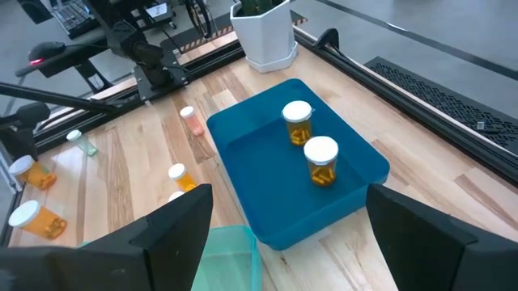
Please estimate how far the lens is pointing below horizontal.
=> 45 degrees
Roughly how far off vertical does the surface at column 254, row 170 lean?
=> 89 degrees
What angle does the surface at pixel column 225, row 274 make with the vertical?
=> 88 degrees
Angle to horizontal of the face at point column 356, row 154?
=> 84 degrees
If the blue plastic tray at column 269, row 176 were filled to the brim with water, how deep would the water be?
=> 6.5 cm
